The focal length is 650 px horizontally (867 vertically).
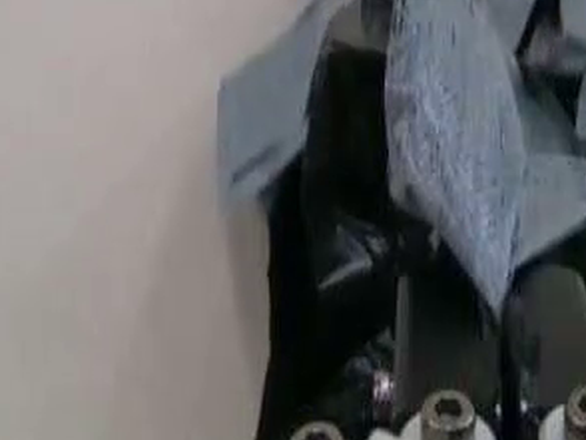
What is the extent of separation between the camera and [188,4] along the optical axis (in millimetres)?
397

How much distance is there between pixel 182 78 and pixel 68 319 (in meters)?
0.133

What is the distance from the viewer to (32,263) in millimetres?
417

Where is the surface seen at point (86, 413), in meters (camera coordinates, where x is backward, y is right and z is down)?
(-0.444, -0.129, 0.094)

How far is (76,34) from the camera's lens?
15.44 inches

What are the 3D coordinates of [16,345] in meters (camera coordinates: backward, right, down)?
(-0.427, -0.163, 0.058)

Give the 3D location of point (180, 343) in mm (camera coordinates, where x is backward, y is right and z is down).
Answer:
(-445, -71, 62)

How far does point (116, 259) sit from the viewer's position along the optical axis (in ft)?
1.393

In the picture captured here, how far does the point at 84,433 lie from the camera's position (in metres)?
0.447

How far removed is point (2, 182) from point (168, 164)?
0.089 m

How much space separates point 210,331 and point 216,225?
0.056 meters

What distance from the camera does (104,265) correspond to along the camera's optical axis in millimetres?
424

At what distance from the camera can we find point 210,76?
1.343ft

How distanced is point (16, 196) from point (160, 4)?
0.117 meters

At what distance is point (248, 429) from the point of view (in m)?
0.468

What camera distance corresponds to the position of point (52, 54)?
1.288 feet
